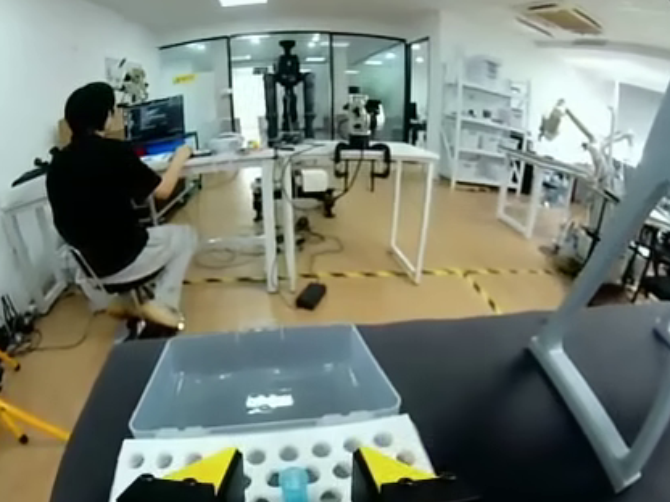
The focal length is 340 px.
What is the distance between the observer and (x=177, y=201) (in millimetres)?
3317

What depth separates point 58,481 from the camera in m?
0.126

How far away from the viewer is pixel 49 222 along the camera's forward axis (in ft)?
5.571

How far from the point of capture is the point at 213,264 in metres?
2.079

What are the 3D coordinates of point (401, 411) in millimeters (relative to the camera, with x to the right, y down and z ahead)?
(48, 107, 213)

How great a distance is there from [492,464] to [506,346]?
132mm

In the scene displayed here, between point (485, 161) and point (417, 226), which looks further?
point (485, 161)

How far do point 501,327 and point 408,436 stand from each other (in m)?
0.229

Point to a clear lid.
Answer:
(263, 377)

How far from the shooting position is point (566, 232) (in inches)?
101.70

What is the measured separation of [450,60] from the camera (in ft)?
12.803

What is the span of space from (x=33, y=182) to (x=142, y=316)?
3.145ft

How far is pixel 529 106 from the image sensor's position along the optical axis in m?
4.017

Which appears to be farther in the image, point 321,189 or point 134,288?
point 321,189

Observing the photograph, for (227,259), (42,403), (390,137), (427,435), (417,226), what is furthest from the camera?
(390,137)

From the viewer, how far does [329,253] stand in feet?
7.432

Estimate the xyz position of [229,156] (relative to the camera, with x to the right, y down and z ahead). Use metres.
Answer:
(-0.449, -0.433, 1.433)

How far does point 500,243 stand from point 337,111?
12.072ft
